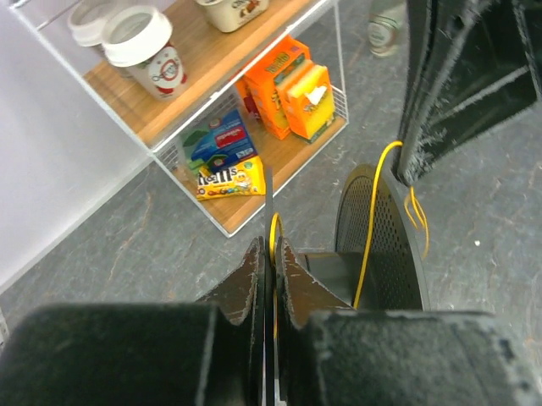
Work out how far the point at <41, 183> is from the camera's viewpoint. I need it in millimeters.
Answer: 587 mm
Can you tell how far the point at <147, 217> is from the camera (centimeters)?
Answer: 62.5 cm
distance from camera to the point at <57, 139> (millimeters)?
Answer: 563 mm
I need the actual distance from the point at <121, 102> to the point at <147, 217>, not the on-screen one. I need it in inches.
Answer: 10.9 in
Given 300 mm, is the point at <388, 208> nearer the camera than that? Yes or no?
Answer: Yes
